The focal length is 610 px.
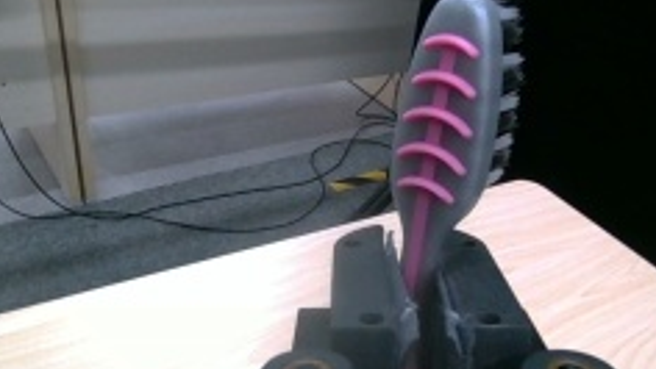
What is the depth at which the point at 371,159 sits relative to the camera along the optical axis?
201.0cm

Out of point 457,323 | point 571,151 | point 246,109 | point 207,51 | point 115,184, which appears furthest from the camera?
point 246,109

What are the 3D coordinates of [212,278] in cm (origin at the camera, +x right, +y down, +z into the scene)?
(-9.2, 7.6, 48.1)

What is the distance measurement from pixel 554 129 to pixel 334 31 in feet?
2.324

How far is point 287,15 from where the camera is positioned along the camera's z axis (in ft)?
5.348

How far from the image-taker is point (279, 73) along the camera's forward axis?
1719mm

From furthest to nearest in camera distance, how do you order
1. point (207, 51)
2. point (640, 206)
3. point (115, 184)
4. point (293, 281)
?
point (115, 184) > point (207, 51) > point (640, 206) > point (293, 281)

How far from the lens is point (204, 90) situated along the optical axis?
162.1 centimetres

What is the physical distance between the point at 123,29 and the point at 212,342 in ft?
3.825

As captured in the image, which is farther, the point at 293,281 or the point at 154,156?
the point at 154,156

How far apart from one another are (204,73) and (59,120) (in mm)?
368

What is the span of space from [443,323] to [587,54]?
126.2 cm

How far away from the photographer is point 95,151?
5.597ft

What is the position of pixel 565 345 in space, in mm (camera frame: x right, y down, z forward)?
(191, 129, 467)

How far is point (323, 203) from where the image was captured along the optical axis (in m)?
1.765

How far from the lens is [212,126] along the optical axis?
190.2 centimetres

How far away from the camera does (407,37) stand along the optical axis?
1.892 meters

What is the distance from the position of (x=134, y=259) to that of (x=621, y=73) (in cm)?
114.8

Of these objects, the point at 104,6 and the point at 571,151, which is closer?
the point at 571,151

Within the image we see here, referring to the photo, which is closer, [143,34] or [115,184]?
[143,34]

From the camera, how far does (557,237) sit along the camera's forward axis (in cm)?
59.1

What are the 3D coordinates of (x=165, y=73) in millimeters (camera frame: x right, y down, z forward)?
(-401, -272, 1538)

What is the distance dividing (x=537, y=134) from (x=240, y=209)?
0.813 meters
